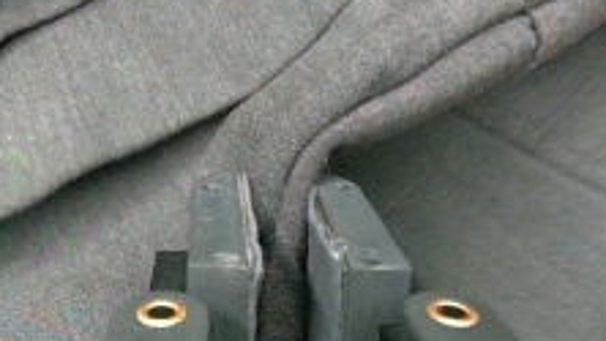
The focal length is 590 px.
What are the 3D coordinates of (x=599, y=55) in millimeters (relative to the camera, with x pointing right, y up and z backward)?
(80, 31, -176)

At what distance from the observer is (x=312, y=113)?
0.348 feet

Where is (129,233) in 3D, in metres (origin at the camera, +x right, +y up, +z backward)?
(-0.039, -0.014, -0.130)

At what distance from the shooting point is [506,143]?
15.8 cm

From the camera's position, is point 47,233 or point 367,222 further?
point 47,233

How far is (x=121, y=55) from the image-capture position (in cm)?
15.2

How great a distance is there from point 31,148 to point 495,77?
0.107 m

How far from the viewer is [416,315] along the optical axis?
0.237 feet

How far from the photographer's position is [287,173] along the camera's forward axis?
0.342 ft

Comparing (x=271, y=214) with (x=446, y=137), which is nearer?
(x=271, y=214)

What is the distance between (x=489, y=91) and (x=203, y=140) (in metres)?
0.081

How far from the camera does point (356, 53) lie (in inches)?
4.39

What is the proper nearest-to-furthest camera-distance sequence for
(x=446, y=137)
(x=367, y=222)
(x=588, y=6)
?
(x=367, y=222), (x=588, y=6), (x=446, y=137)

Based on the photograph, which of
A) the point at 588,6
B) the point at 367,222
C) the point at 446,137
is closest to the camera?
the point at 367,222

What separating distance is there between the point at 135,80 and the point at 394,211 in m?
0.072

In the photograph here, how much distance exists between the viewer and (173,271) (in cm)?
8.2

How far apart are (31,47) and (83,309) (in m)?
0.081

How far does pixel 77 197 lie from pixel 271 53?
60 millimetres

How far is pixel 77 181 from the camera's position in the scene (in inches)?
5.78

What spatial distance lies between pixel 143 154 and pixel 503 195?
0.287 feet

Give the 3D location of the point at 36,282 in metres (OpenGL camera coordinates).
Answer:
(-0.059, -0.025, -0.125)

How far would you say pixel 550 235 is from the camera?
0.138m
